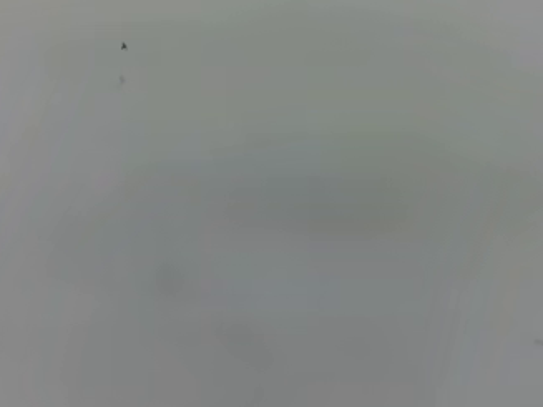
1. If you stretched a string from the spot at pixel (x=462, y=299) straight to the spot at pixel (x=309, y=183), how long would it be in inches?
3.8 inches
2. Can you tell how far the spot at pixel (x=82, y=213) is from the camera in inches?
20.4 inches
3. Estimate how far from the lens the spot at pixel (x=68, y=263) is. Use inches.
20.0 inches
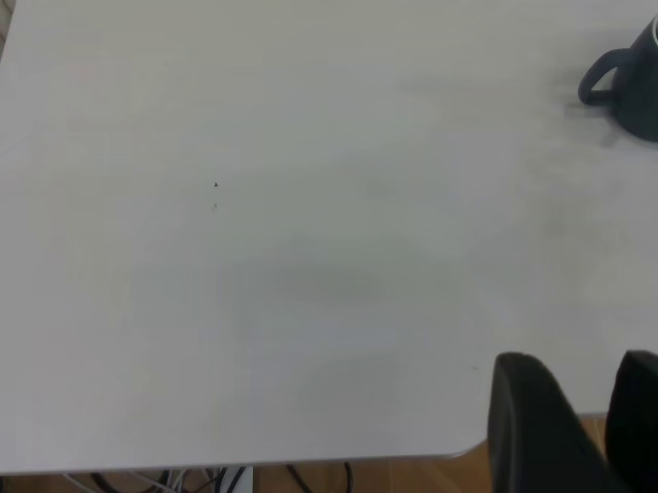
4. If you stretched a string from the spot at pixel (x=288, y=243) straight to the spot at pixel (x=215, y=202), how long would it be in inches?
3.0 inches
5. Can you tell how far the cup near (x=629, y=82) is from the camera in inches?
20.7 inches
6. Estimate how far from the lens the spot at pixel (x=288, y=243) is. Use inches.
20.7 inches
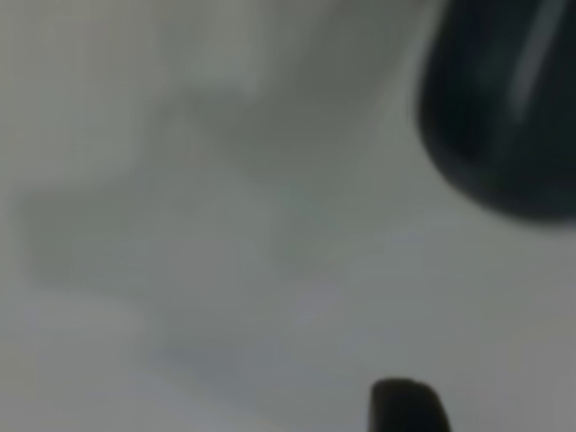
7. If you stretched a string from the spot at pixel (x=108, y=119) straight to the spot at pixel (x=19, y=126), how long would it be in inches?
2.0 inches
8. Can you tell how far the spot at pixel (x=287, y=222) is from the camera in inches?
23.7 inches
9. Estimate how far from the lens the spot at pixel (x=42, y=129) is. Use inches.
22.8 inches
